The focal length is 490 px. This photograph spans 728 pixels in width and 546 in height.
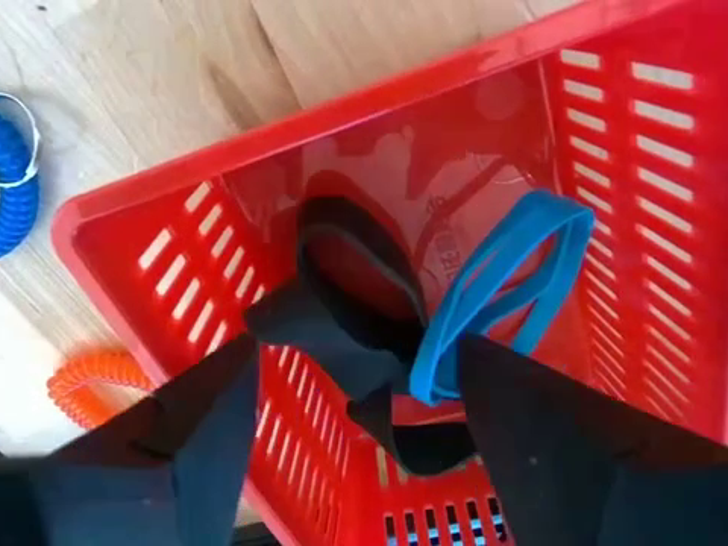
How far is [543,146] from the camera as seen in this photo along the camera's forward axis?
134mm

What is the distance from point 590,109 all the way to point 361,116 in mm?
65

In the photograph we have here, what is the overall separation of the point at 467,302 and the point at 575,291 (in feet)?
0.16

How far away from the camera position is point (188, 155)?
76 millimetres

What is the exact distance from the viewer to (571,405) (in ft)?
0.24

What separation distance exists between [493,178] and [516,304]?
3.8cm

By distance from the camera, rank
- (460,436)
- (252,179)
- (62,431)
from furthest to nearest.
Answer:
(62,431) > (460,436) > (252,179)

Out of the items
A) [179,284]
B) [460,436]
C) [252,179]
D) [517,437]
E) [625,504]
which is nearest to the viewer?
[625,504]

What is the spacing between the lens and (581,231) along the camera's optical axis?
0.13m

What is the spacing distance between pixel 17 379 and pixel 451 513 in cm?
16.7

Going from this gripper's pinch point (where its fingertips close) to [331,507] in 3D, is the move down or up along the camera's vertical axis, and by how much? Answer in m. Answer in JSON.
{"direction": "down", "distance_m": 0.058}

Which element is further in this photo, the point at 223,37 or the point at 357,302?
the point at 357,302

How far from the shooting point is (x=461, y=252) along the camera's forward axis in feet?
0.50

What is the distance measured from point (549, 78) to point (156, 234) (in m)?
0.10

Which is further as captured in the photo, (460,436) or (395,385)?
(460,436)

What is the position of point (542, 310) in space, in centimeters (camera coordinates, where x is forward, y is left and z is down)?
(15.6, -5.4, 1.1)

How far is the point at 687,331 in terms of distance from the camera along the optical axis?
0.11 m

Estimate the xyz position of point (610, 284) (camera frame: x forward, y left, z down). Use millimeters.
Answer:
(137, -65, 3)

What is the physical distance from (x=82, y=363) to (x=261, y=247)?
8.3cm

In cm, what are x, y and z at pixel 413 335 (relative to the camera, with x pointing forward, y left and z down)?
(15.4, -1.5, 1.9)

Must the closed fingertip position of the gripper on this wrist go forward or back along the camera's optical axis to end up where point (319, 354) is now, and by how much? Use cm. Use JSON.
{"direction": "forward", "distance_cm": 2.4}

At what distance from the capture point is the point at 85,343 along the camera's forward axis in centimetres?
16.7

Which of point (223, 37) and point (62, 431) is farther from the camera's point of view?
point (62, 431)

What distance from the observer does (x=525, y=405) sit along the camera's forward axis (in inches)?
3.20

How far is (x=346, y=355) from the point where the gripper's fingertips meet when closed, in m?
0.03

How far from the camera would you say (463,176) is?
138 mm

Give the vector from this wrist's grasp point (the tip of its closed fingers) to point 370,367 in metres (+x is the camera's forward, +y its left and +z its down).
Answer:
(0.032, -0.001, 0.009)
